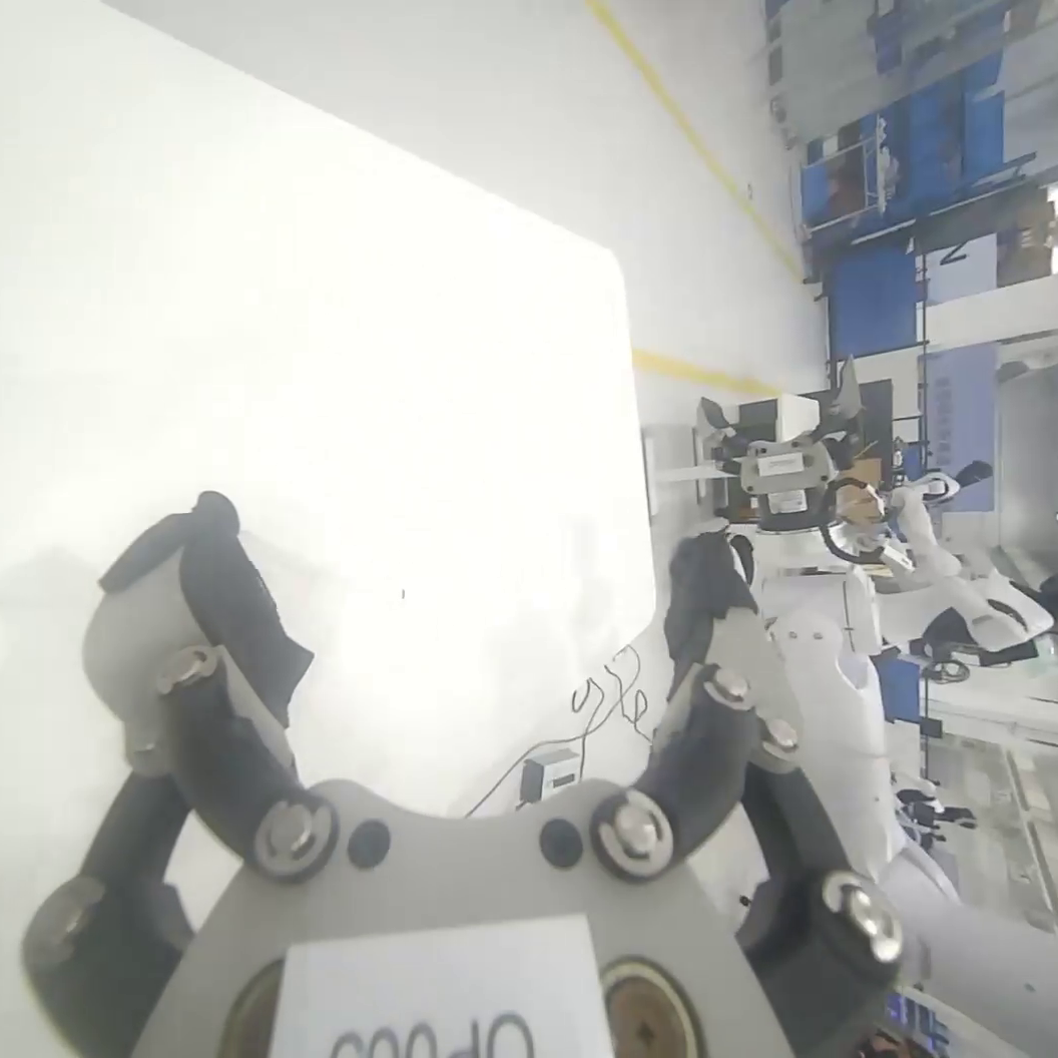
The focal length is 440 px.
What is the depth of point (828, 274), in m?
4.673
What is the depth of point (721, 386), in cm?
300.7
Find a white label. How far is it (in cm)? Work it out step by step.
Location: (440, 986)
Edges: (278, 986), (600, 986)
Apparent size = 600 − 278 = 322 px
Actual size ≈ 3.4 cm
Depth = focal length × actual size ÷ apparent size = 440 × 3.4 ÷ 322 = 4.6 cm
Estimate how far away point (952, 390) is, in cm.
451.7
